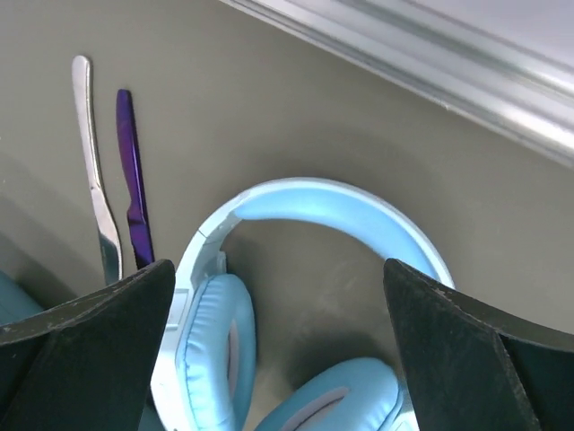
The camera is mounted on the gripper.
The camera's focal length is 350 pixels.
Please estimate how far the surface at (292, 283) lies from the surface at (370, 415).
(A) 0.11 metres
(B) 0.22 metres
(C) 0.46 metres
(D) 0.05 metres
A
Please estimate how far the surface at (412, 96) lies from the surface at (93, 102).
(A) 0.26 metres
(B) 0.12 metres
A
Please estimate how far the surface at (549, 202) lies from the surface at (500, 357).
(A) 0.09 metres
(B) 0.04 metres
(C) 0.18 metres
C
